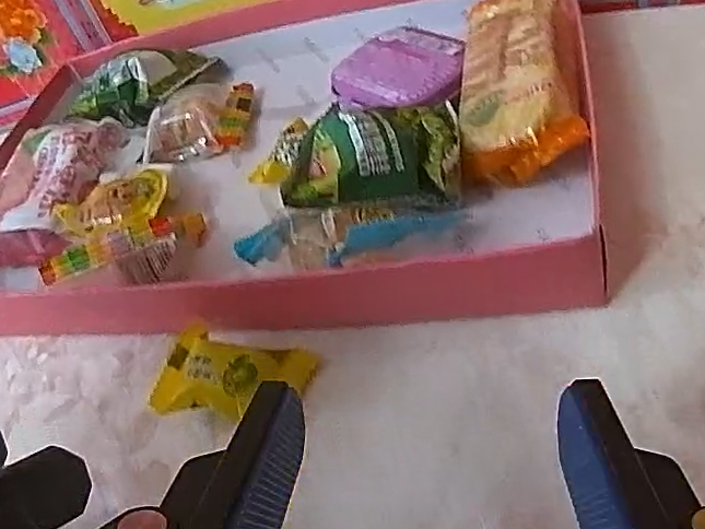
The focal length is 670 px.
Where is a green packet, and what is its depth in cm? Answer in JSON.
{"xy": [392, 153], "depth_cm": 20.3}
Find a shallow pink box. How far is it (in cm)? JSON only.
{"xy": [563, 271], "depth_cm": 17.6}
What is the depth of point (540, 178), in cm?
22.4
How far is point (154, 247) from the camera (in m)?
0.206
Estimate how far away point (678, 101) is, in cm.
24.1
